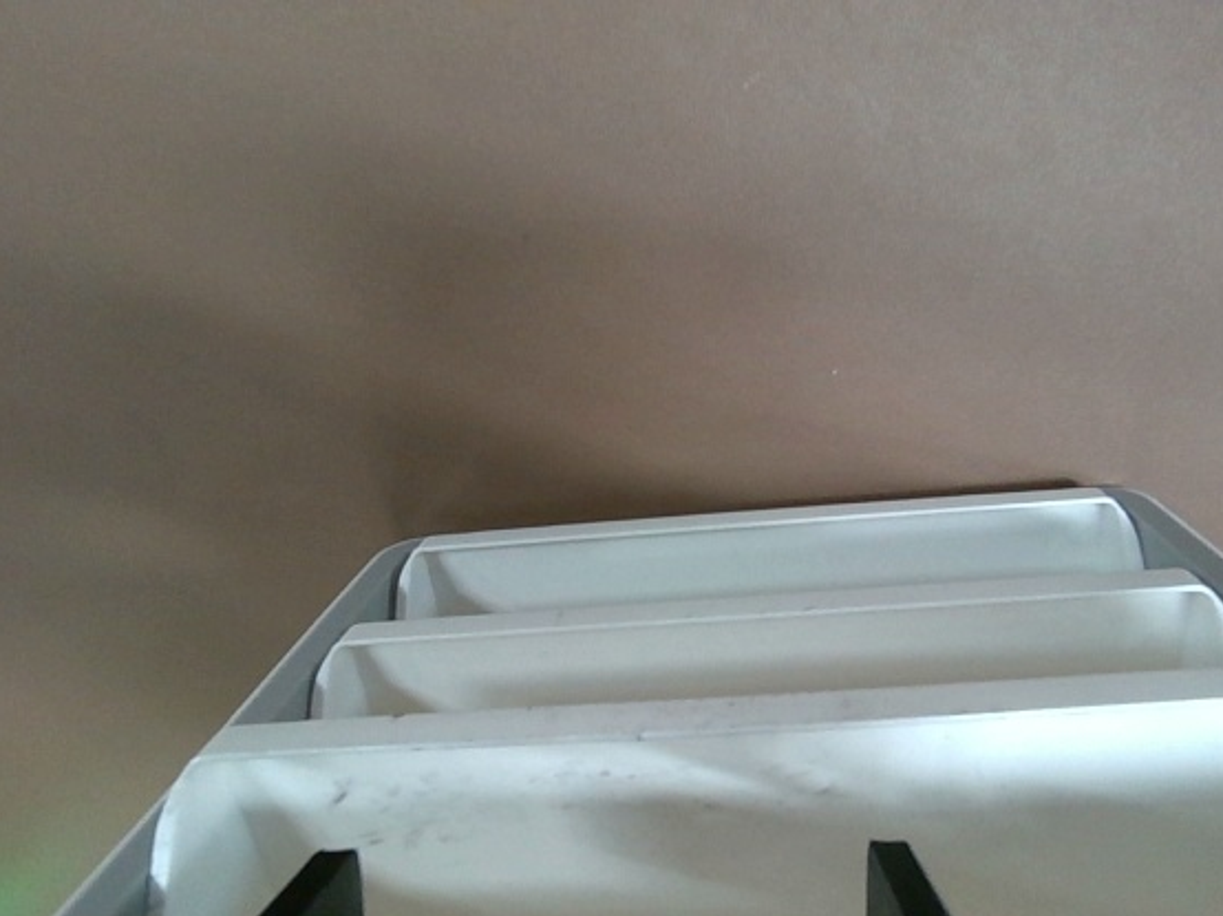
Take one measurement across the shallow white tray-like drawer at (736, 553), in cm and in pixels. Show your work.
True span ≈ 25.2 cm
Edge pixels: (402, 576), (1131, 528)
Apparent span = √((1131 - 402)² + (576 - 528)²) = 731 px
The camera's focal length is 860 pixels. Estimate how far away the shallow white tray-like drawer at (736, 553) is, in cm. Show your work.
Distance from the camera = focal length · true span / apparent span = 860 · 25.2 / 731 = 29.6 cm
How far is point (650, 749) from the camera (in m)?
0.183
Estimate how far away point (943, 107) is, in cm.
26.0
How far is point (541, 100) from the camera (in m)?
0.264
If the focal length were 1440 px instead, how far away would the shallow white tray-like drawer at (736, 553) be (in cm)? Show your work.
Distance from the camera = focal length · true span / apparent span = 1440 · 25.2 / 731 = 49.6 cm
